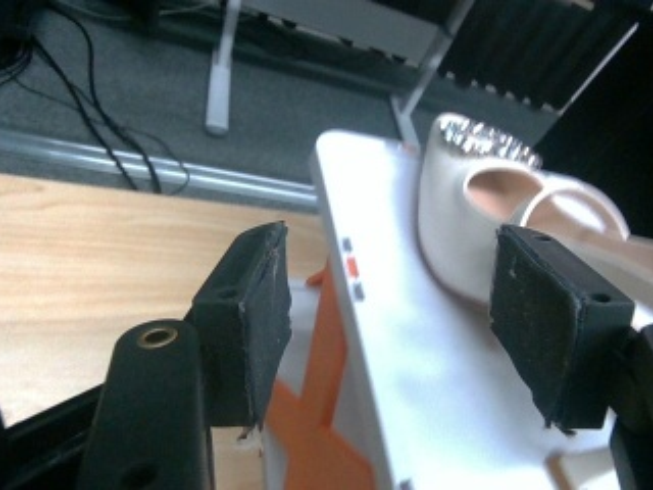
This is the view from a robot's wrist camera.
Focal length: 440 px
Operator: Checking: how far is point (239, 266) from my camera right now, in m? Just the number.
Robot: 0.09
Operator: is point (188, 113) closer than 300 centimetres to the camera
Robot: yes
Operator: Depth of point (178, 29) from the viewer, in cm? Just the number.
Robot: 170
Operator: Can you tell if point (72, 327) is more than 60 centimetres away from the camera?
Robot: no
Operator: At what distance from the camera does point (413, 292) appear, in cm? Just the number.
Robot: 21
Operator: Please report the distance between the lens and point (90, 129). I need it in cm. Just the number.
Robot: 125
